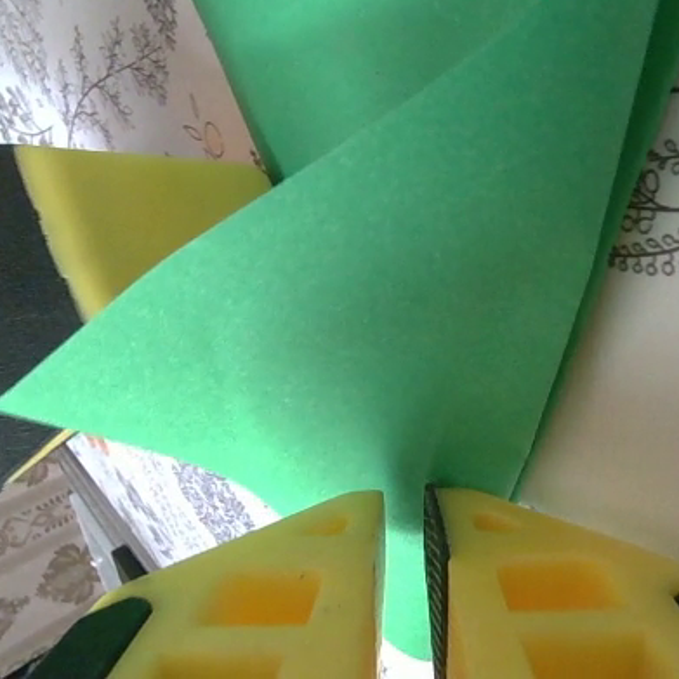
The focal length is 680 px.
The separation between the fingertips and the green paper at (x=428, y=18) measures 0.07 metres.
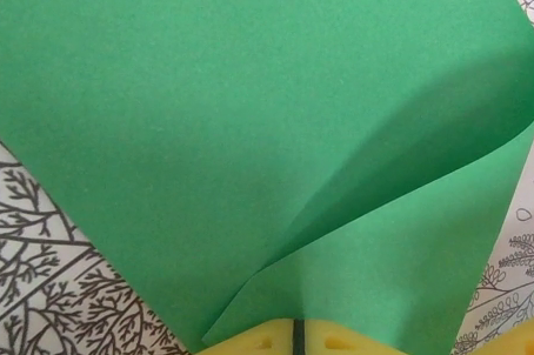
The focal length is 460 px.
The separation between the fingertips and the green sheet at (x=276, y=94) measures 0.05 metres.
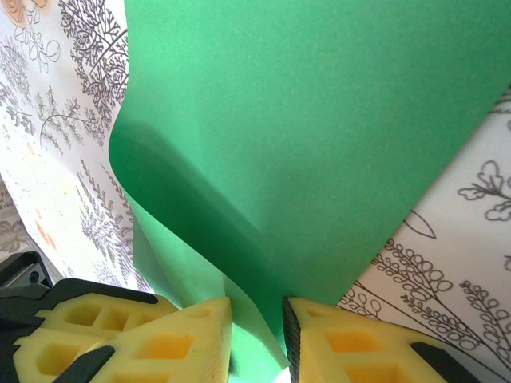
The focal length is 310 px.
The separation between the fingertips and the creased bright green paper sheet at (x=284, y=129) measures 0.06 metres.
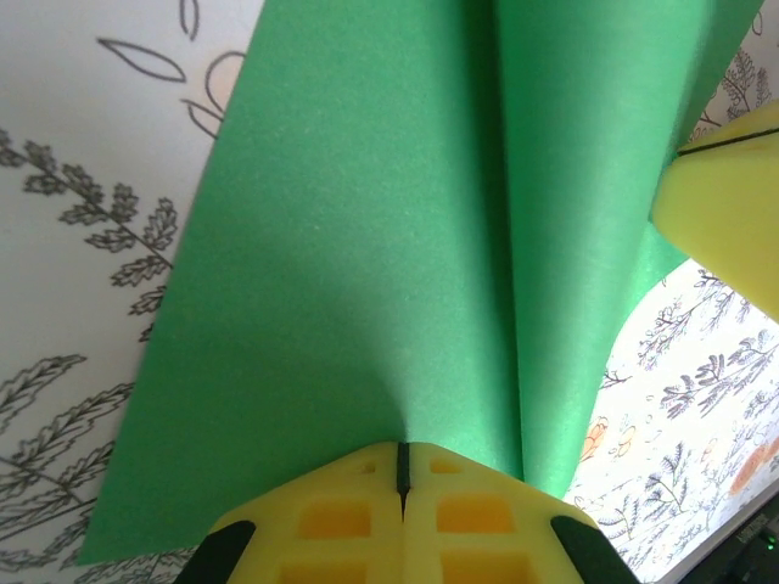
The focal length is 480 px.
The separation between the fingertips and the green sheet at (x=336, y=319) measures 0.04 metres.
